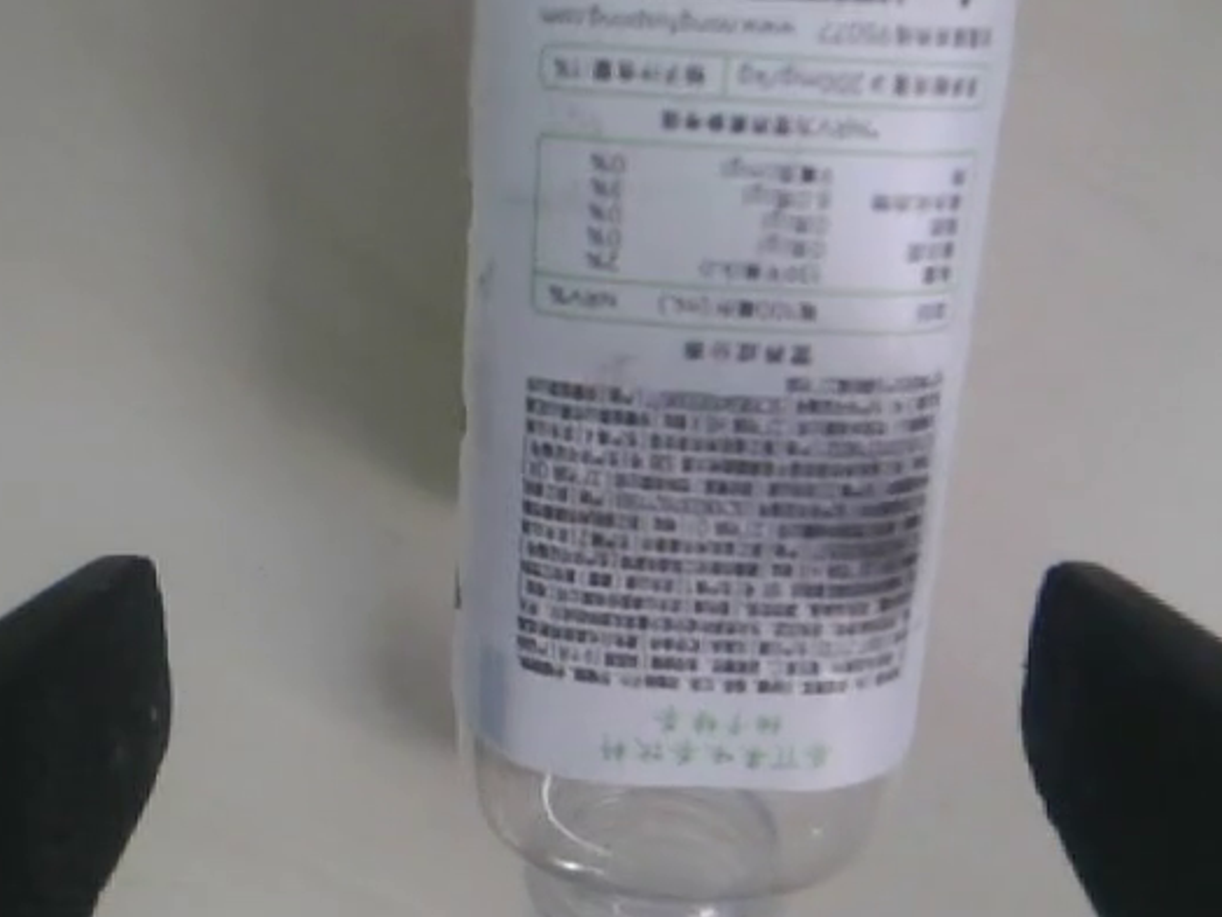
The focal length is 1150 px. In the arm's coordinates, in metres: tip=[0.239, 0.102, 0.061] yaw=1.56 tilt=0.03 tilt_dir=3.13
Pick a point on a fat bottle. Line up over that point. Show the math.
Fat bottle: pixel (717, 276)
Spot straight below the gripper: (608, 594)
Offset right in the image ≈ 0.010 m
Offset up in the image ≈ 0.037 m
Image right, in the arm's axes = (cos(yaw), sin(yaw)) = (cos(1.56), sin(1.56)) = (0.011, 1.000)
Image up, in the arm's axes = (-sin(yaw), cos(yaw)) = (-1.000, 0.011)
Move = offset right × image right + offset up × image up = 0.010 × (0.011, 1.000) + 0.037 × (-1.000, 0.011) = (-0.037, 0.010) m
Target = tip + move = (0.239, 0.102) + (-0.037, 0.010) = (0.202, 0.112) m
Length of the move = √((-0.037)² + 0.010²) = 0.038 m
Lined up already (within 0.02 m)? 0.038 ≥ 0.02, so no
